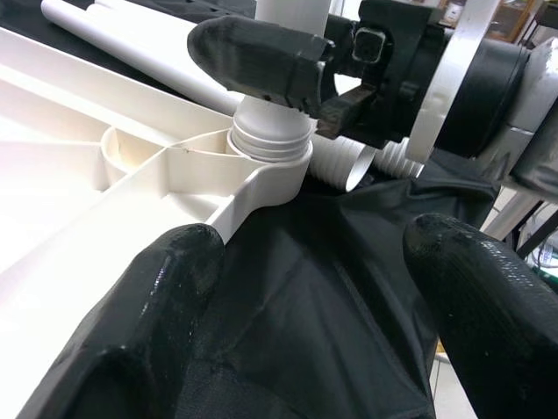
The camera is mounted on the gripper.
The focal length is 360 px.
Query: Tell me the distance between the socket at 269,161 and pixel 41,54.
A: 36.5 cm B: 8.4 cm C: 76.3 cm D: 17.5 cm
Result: D
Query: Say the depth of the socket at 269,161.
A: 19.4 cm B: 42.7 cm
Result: A
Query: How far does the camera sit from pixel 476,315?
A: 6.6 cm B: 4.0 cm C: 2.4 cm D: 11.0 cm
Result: A
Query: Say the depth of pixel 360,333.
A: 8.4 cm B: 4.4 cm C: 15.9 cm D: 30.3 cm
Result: C
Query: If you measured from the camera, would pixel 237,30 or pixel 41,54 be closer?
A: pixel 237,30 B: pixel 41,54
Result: A
